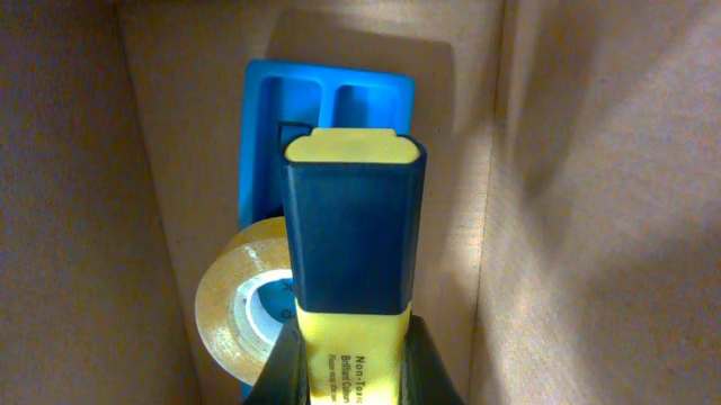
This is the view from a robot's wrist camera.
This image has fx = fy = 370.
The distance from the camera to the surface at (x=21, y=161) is 3.5 in.
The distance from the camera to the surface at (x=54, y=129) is 3.9 in.
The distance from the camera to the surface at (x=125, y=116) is 5.0 in.
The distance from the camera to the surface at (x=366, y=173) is 2.3 in.
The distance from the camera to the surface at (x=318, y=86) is 4.7 in.
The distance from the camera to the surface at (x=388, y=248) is 2.5 in.
